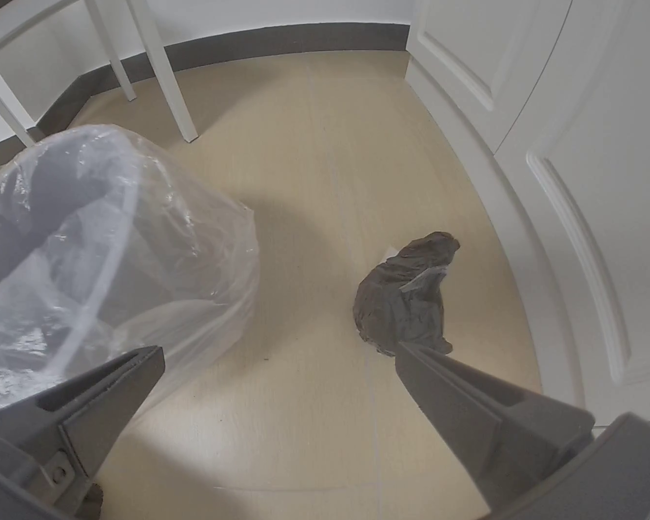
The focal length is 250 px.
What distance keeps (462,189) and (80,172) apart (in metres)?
0.552

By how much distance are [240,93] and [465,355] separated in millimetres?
710

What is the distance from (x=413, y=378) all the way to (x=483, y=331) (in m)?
0.321

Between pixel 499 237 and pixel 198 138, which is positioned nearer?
pixel 499 237

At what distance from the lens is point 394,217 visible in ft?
1.323

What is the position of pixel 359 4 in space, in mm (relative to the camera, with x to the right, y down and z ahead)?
(142, -729, 522)

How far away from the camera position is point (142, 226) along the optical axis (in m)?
0.106

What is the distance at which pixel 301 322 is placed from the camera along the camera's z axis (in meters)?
0.329

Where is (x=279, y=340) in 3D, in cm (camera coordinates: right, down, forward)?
(-5.5, 10.4, 31.7)

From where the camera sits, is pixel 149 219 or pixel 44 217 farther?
pixel 44 217

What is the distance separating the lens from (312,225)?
1.271 feet

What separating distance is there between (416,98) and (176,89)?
0.561 m

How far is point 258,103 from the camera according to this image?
0.512 m

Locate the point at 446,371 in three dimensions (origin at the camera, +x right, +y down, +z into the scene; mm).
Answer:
(40, 36, 77)

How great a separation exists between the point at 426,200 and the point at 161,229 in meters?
0.411

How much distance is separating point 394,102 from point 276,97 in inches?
11.38

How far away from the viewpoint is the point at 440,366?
0.081 meters

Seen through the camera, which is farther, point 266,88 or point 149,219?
point 266,88

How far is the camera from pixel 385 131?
1.605 ft

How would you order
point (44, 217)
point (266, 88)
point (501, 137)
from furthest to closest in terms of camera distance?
point (266, 88) > point (501, 137) > point (44, 217)

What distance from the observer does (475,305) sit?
0.355 meters

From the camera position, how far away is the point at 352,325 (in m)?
0.333

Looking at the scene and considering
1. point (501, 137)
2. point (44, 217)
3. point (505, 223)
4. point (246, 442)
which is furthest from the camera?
point (505, 223)
